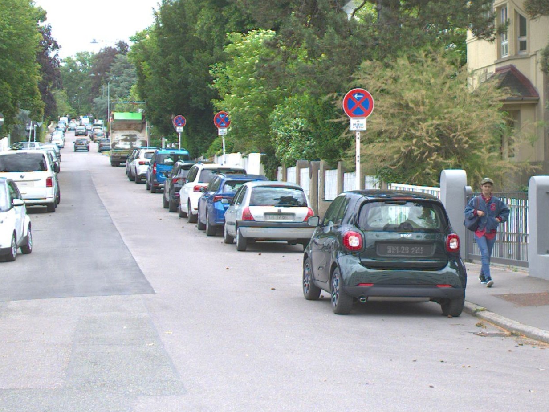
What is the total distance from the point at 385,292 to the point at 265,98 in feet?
110

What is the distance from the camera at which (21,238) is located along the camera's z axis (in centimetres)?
2843

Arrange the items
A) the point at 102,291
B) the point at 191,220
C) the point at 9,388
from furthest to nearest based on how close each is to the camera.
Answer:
the point at 191,220
the point at 102,291
the point at 9,388

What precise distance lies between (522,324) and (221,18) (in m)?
56.2

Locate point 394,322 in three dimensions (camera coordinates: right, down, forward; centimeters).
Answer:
(146, 141, 1857)

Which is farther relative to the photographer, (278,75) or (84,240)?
(278,75)

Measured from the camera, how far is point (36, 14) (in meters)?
65.5

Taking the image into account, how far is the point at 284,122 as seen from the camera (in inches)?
2033

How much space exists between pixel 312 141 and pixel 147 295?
28762 millimetres

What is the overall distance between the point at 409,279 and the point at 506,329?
1.33 m

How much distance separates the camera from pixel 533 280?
2343 centimetres

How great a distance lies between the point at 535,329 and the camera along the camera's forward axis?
17.5 metres

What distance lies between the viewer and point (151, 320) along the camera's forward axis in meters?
18.0

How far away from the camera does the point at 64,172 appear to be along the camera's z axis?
1850 inches

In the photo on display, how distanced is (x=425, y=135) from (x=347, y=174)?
698 cm

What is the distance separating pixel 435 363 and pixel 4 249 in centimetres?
1543

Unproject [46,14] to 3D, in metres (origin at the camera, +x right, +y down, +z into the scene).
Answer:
(-9.80, -8.17, 65.71)

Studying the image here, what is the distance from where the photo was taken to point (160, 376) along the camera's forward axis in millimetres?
12842

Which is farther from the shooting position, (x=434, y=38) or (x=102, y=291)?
(x=434, y=38)

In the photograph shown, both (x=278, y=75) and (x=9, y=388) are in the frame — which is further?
(x=278, y=75)

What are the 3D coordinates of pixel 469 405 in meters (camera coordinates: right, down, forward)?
(1.44, 1.47, 11.28)

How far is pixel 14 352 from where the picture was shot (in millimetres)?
14599

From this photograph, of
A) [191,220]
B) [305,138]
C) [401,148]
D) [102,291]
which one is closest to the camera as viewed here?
[102,291]
